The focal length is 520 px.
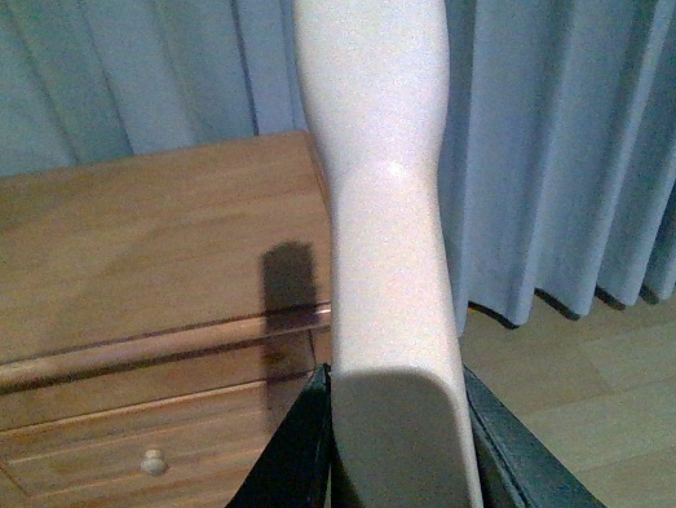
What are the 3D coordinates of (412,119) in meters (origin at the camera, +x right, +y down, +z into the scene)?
(0.015, -0.028, 0.106)

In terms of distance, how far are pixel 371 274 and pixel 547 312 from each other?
46.42 inches

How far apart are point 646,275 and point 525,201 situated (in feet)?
1.398

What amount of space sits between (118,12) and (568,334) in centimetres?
101.8

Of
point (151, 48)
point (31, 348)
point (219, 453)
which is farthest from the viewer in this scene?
point (151, 48)

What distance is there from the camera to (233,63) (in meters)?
0.728

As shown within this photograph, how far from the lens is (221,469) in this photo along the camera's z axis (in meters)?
0.582

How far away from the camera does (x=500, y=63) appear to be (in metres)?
0.750

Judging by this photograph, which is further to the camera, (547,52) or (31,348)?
(547,52)

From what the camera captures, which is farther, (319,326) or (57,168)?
(57,168)

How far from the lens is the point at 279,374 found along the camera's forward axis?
1.660ft

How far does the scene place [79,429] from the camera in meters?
0.495

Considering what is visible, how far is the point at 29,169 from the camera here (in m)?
0.752

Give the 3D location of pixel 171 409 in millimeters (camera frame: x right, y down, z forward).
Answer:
(-164, 153, 504)

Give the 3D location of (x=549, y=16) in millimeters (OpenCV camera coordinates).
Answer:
(297, -334, 720)

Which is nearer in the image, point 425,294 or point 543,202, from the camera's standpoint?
point 425,294

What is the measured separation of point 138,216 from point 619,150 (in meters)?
0.738

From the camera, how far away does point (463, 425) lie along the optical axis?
79 mm

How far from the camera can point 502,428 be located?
7.7cm

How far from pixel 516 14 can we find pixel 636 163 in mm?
383

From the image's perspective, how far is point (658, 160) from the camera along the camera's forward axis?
874 mm

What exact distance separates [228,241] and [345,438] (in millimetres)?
515

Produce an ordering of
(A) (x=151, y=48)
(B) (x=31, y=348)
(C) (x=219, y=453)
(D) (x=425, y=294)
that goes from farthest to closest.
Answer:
(A) (x=151, y=48) > (C) (x=219, y=453) > (B) (x=31, y=348) > (D) (x=425, y=294)
